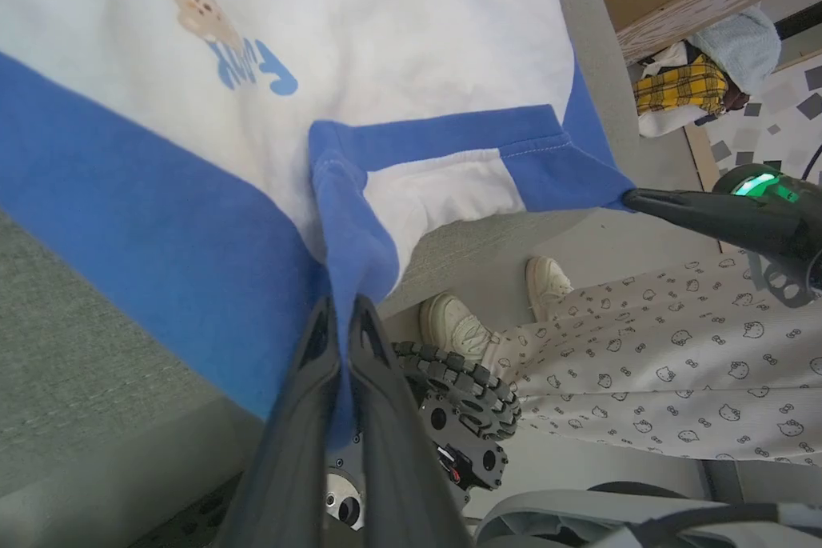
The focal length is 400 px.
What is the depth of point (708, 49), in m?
0.93
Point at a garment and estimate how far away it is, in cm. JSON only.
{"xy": [739, 41], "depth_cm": 89.6}
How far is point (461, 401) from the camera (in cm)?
48.9
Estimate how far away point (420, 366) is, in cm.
50.8
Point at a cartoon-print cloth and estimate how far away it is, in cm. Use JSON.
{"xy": [671, 365], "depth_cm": 42.0}
